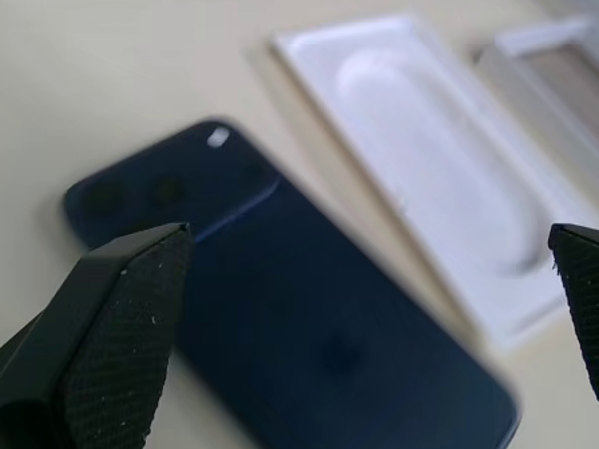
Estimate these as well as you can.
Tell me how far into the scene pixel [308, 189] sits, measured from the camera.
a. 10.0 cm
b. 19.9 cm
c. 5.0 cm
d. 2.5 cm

b

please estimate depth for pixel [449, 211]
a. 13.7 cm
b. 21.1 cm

b

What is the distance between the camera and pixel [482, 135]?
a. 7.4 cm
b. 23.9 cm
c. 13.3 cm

b

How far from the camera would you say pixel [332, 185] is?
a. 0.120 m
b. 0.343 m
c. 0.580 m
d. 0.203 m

d

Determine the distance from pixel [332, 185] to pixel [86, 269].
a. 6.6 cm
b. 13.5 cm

b

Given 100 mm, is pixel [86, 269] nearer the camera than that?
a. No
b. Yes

b

